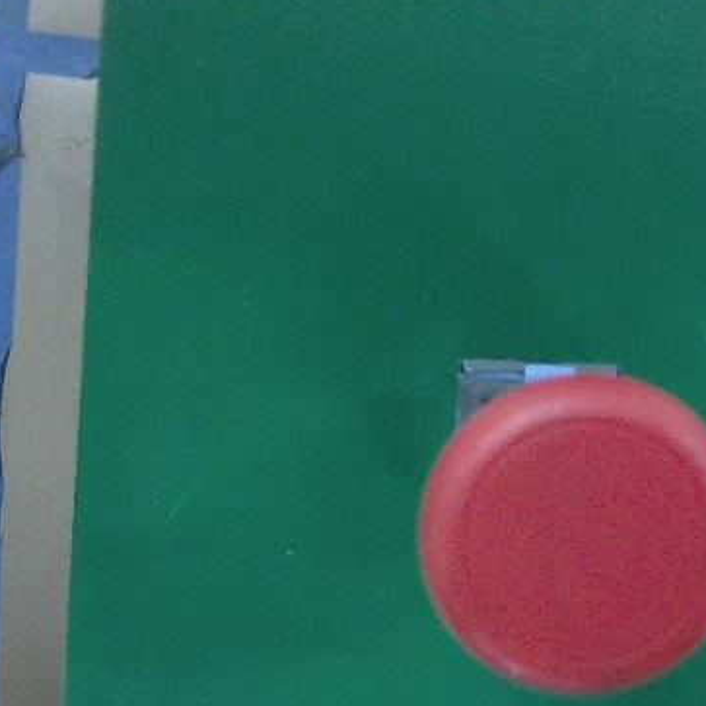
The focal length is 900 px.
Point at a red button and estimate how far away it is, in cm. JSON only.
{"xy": [586, 518], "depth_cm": 11.8}
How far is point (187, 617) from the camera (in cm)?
17.7
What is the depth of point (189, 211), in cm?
16.5
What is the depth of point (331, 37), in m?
0.162
